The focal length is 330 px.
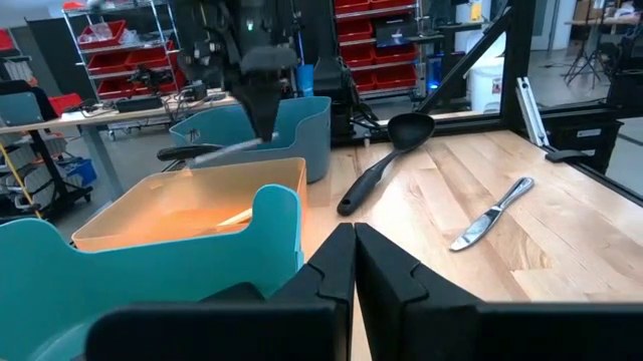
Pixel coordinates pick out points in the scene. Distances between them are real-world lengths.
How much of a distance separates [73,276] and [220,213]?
0.219 m

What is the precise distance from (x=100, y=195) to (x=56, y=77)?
2103 mm

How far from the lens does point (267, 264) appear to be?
12.28 inches

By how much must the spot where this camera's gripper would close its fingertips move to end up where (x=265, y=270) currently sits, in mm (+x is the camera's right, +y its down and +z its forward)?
(-67, 65, 205)

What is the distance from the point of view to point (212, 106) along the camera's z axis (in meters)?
1.915

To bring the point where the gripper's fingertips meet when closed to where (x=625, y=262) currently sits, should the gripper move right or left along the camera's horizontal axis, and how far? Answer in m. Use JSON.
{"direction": "right", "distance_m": 0.283}

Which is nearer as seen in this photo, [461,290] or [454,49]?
[461,290]

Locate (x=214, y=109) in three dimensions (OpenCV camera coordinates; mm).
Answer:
(-219, -148, 648)

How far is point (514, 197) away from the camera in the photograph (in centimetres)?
44.2

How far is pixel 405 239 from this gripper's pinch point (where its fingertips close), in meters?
0.299

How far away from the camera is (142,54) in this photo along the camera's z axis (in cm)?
376.4

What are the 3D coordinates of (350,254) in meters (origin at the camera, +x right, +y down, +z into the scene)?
(0.006, 0.017, 0.080)

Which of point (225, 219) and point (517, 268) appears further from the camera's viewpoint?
point (225, 219)

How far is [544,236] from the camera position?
363 mm

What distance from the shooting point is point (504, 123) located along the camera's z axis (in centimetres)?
68.8

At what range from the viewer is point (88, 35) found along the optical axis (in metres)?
3.659

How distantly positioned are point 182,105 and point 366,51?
2384mm

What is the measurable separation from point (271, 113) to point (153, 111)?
187.8 centimetres

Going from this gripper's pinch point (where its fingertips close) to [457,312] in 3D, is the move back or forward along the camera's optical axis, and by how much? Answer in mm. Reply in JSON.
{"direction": "back", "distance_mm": 72}

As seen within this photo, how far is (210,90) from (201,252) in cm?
224.8

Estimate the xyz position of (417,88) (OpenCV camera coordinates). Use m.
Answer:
(1.067, -1.088, 3.715)

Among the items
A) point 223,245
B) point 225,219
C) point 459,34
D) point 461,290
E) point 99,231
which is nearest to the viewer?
point 461,290

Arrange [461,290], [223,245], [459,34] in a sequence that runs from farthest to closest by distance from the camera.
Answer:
[459,34] → [223,245] → [461,290]

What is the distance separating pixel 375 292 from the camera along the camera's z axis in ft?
0.247

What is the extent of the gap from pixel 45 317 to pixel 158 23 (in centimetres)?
433.7

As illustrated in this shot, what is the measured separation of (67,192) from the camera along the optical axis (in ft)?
8.372

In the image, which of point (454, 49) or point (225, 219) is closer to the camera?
point (225, 219)
